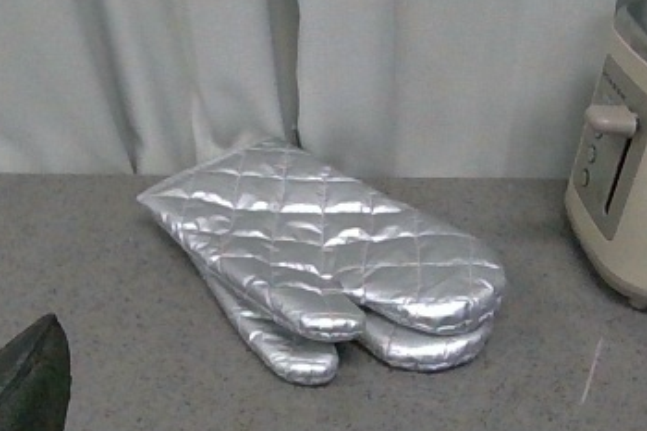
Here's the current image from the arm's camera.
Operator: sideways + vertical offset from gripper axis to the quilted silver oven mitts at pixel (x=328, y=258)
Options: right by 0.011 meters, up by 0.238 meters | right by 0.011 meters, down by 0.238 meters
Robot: right by 0.011 meters, down by 0.238 meters
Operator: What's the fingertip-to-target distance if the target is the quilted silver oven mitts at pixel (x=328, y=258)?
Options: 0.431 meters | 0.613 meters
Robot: 0.431 meters
